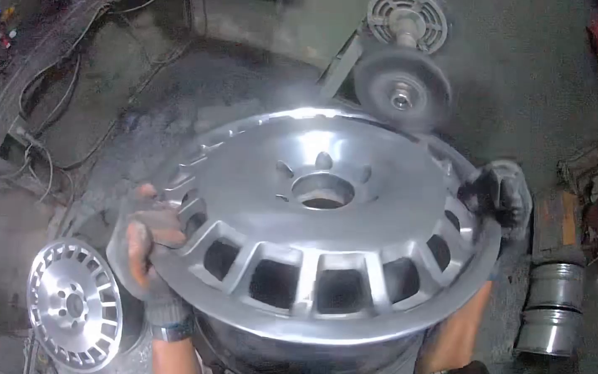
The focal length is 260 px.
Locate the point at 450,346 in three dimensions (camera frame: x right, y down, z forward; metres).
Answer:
(0.234, 0.219, 0.276)

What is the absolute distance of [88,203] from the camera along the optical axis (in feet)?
2.966

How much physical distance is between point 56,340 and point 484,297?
1170 millimetres

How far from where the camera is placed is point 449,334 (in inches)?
11.20

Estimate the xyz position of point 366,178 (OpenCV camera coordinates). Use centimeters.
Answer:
(10.4, -1.5, 38.8)

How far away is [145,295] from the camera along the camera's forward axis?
0.191 metres

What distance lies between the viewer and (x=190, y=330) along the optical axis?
0.266m

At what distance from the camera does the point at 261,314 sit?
0.563ft

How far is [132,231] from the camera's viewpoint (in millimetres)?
187

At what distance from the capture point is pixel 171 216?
9.95 inches

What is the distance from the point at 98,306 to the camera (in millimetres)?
555

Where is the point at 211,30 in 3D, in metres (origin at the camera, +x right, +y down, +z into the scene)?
(-0.466, -0.932, 1.242)

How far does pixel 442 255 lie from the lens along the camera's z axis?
0.243 metres
